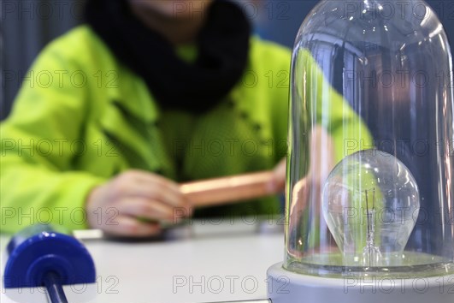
How much distance separates the camera from the copper rod? A rough figure will do. Spell it out.
one thousand two hundred eighty-one millimetres

Please work out how wide the light bulb is. A rough figure will do. Spell it out.
sixty-one millimetres

How wide must the gripper open to fit around the copper rod? A rough figure will do. Spell it out.
thirty-one millimetres

Next, the distance between the blue plastic clamp seen at (46, 258) and the light bulb seen at (370, 208). A rough figure will do. Spell it out.
two hundred thirty-nine millimetres

Hey, which is nearer the camera, the gray plastic stand or the blue plastic clamp?
the gray plastic stand

How far off is the copper rod seen at (231, 188) from the gray plastic stand seen at (377, 300)? A rough figure will do. Spell it out.
six hundred seventy millimetres

